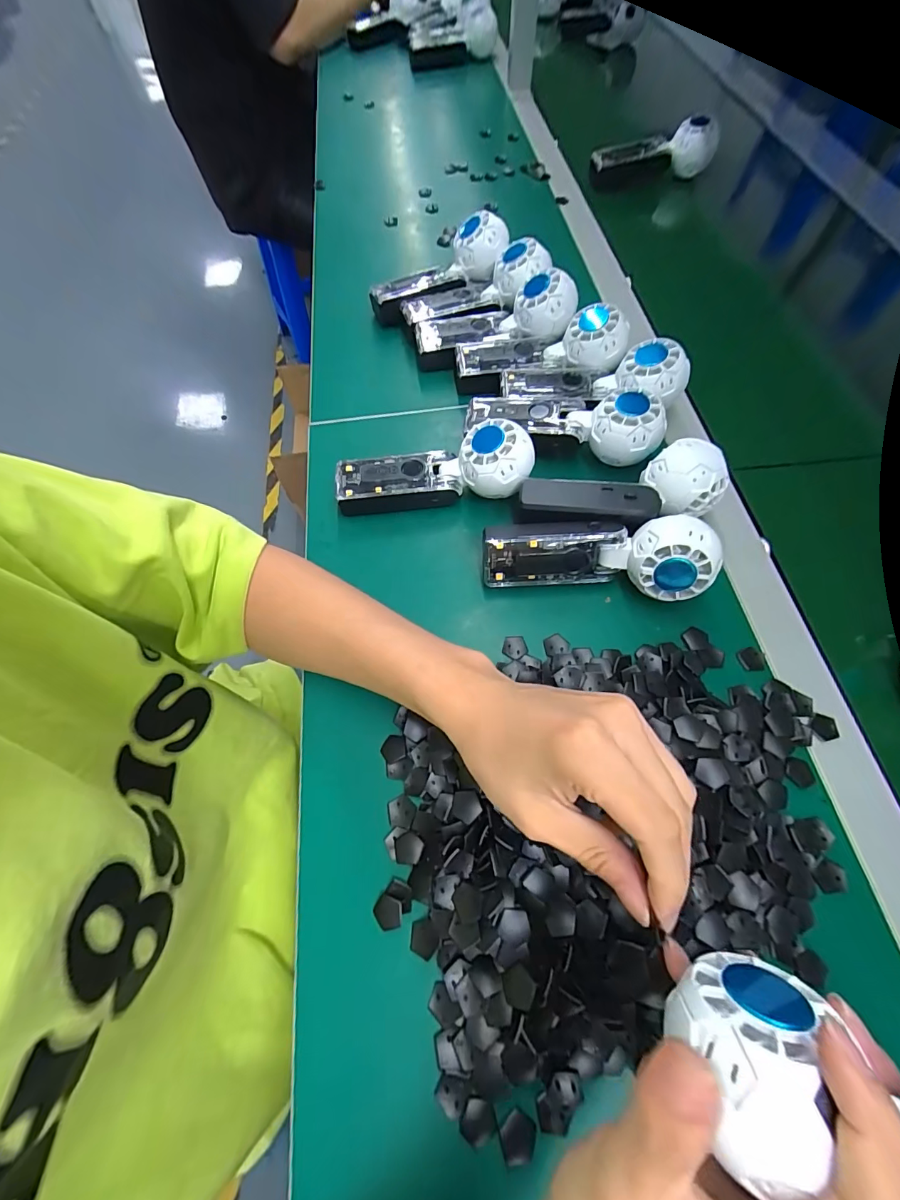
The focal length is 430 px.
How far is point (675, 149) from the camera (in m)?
0.58
